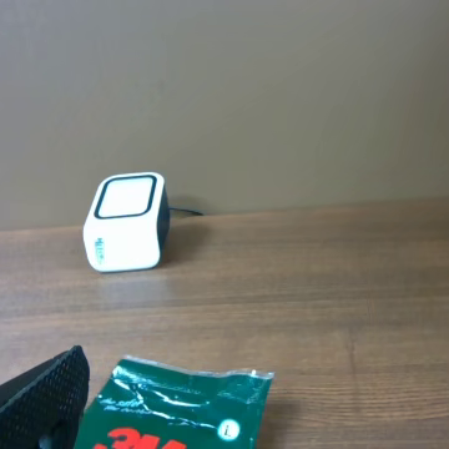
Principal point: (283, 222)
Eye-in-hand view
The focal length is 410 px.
Give the white barcode scanner's location relative to the fingertip point as (x, y, z) in centimetres; axes follow the camera with x right, y down, z forward.
Answer:
(-18.9, -3.4, 39.8)
Determine where the green glove packet lies with respect to the gripper's fingertips, reporting x, y, z in centimetres with camera axes x right, y down, z forward.
Answer:
(-8.6, 9.8, 19.5)
